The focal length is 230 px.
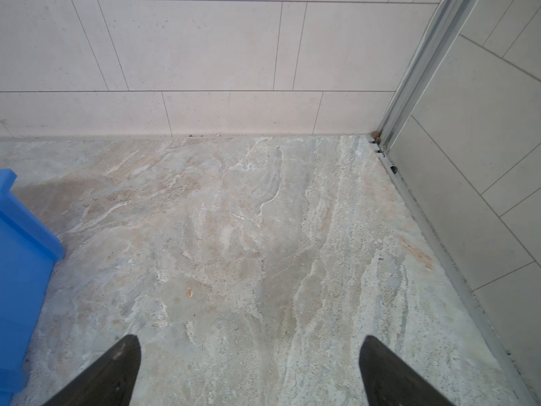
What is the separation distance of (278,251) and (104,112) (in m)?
0.421

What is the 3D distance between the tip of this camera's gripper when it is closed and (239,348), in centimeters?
17.4

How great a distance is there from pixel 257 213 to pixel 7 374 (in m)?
0.308

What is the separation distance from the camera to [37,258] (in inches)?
9.46

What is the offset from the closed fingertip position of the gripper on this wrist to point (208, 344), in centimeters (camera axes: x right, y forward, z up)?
(-6.0, 14.5, -9.0)

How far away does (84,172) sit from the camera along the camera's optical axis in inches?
14.52

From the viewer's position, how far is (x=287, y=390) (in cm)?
22.2

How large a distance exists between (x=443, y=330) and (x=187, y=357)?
0.941ft

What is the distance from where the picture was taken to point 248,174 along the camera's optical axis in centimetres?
40.2

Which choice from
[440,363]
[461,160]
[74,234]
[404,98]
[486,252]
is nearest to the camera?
[440,363]

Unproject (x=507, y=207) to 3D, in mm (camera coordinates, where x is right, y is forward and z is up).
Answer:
(303, 325, -7)

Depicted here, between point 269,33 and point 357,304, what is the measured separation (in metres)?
0.401

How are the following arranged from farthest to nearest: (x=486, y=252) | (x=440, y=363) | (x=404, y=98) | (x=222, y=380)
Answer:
(x=404, y=98), (x=486, y=252), (x=440, y=363), (x=222, y=380)

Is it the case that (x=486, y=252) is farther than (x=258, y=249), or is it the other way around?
(x=486, y=252)

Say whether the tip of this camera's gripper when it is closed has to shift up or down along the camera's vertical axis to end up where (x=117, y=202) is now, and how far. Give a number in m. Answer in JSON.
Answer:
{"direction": "up", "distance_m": 0.054}

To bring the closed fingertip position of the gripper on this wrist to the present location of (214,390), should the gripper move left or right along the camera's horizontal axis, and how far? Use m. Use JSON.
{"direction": "left", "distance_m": 0.047}

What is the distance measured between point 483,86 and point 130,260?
53.8cm

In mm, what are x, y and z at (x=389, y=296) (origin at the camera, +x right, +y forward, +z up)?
(144, 292, -108)

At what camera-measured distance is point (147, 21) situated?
13.48 inches

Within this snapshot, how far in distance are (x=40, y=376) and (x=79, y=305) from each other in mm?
67

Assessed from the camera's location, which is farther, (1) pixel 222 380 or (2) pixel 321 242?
(2) pixel 321 242

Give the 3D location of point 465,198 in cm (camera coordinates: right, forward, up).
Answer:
(29.4, 37.8, 0.6)

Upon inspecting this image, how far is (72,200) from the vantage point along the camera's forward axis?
1.087 ft

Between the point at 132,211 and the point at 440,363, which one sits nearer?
the point at 440,363

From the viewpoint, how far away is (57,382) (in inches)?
7.92

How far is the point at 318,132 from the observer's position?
1.712 feet

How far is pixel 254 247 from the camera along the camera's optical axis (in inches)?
12.40
